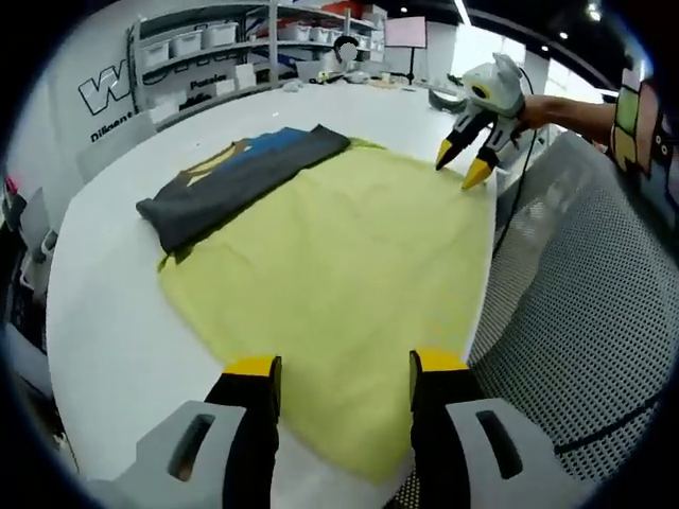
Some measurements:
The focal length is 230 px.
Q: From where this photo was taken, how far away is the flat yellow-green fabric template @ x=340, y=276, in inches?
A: 6.7
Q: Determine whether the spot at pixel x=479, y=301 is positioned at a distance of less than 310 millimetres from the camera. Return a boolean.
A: true
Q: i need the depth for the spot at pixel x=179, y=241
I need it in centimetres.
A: 17.4
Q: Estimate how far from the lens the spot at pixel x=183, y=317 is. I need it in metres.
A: 0.138
